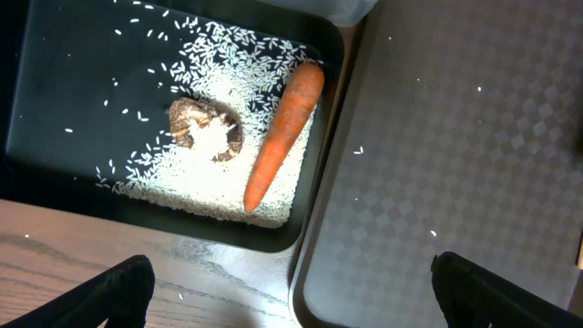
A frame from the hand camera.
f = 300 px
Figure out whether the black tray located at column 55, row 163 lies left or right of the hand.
left
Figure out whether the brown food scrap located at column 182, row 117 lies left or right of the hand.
left
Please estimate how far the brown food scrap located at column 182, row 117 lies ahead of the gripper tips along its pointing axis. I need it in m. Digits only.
0.15
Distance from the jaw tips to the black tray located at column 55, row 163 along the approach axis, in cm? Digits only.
16
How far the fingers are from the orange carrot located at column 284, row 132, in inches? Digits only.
6
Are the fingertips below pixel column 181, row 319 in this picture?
no
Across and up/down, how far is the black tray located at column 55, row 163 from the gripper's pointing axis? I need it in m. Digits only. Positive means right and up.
-0.21, -0.04
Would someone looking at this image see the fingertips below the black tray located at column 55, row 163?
yes
